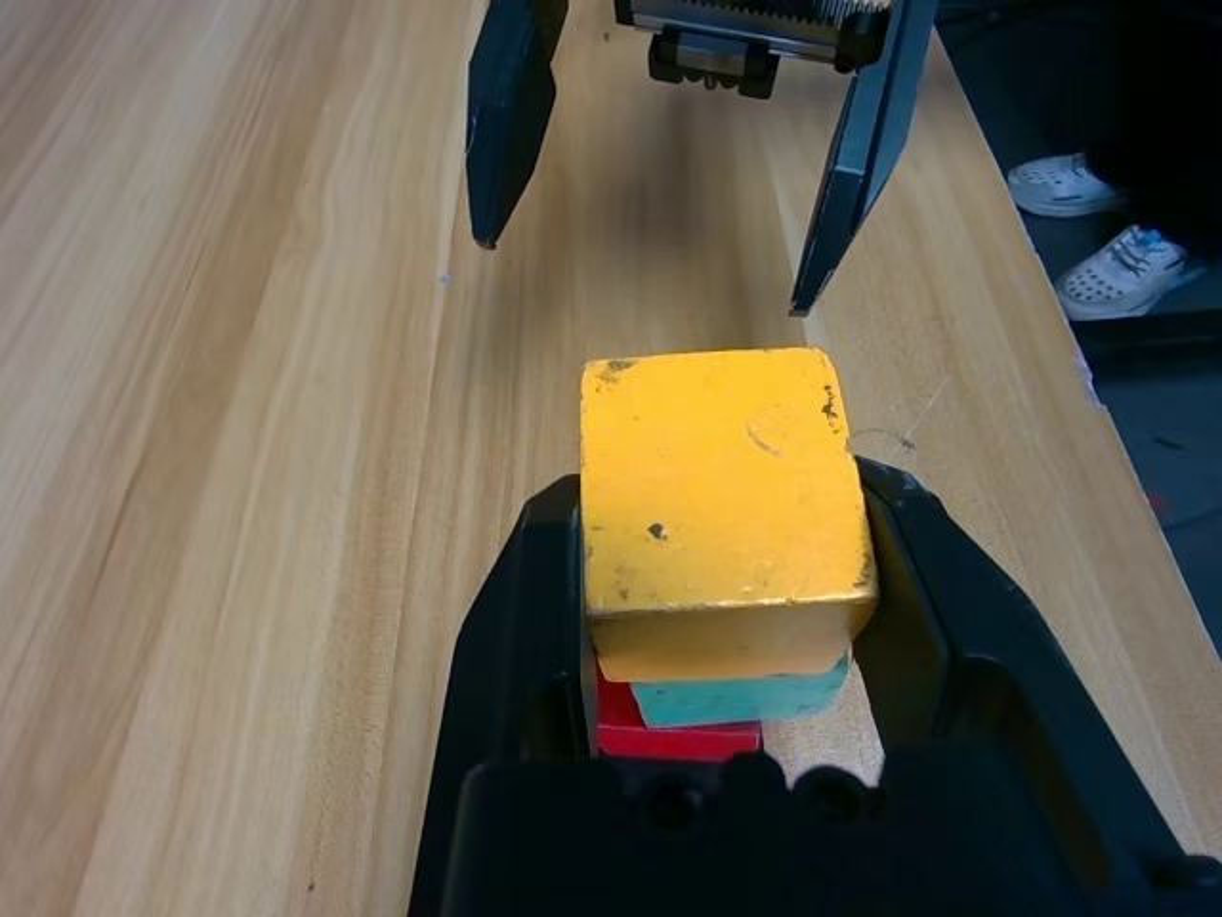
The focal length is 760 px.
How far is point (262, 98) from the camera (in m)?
0.379
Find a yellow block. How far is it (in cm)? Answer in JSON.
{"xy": [722, 505], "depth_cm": 10.7}
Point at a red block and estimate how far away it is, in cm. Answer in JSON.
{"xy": [625, 736], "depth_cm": 16.5}
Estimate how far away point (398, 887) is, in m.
0.194
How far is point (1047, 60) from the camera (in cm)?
138.8
